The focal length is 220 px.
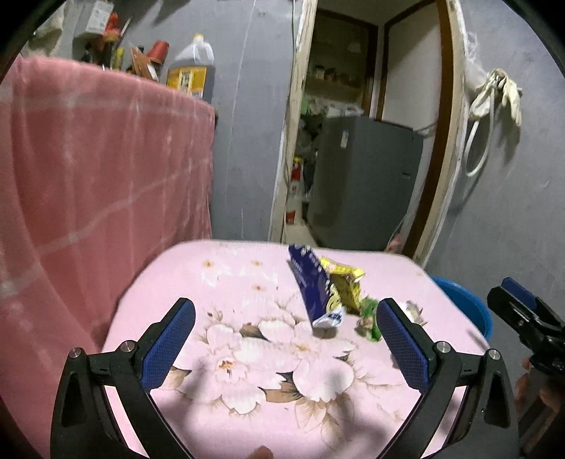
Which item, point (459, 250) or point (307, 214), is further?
point (307, 214)

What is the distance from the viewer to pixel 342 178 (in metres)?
1.090

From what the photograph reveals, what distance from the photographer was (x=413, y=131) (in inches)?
38.46

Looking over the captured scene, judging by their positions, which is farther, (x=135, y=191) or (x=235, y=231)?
(x=235, y=231)

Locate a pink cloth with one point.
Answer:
(99, 184)

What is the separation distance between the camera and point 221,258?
0.935 feet

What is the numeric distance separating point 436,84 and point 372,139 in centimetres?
64.9

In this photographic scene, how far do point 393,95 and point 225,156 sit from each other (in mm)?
1545

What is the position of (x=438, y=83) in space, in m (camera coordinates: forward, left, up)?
(0.786, -0.924, 0.922)

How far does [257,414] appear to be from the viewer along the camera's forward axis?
0.117 metres

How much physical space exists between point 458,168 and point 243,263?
97.3 centimetres

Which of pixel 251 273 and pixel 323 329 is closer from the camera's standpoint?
pixel 323 329

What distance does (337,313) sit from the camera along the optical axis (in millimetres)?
195

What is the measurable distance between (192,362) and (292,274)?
181 mm

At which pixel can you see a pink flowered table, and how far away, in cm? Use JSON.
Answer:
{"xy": [247, 399], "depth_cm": 12.8}

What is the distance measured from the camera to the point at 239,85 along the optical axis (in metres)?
0.522

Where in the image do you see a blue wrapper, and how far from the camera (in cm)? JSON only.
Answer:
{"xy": [316, 288], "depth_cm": 24.9}

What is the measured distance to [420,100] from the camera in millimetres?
997

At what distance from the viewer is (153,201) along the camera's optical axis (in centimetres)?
27.0

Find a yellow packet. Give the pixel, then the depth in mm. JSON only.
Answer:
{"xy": [344, 282], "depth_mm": 234}

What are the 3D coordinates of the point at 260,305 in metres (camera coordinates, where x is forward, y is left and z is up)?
(0.232, 0.026, -0.075)
